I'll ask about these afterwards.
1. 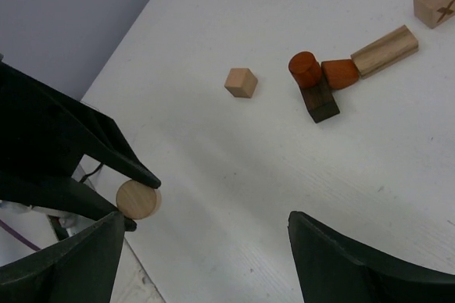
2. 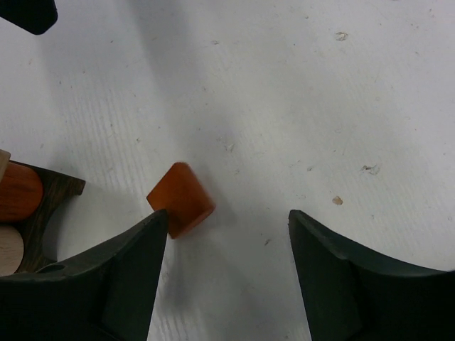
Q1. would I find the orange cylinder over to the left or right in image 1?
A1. right

